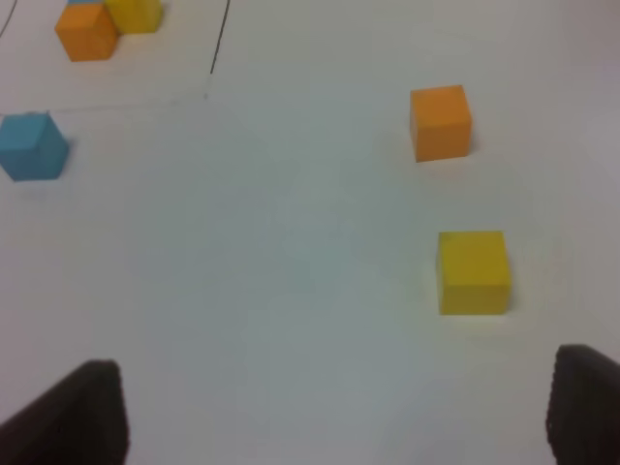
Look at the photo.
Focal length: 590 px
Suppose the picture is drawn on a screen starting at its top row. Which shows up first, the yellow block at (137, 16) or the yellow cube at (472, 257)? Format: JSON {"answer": "the yellow block"}
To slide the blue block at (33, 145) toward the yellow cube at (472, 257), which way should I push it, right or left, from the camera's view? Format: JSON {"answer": "right"}
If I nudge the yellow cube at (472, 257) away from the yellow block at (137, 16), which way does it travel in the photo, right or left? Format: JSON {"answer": "right"}
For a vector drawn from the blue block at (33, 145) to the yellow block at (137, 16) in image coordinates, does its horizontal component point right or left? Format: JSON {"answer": "right"}
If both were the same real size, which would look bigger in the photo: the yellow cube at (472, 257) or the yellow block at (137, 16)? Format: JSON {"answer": "the yellow cube"}
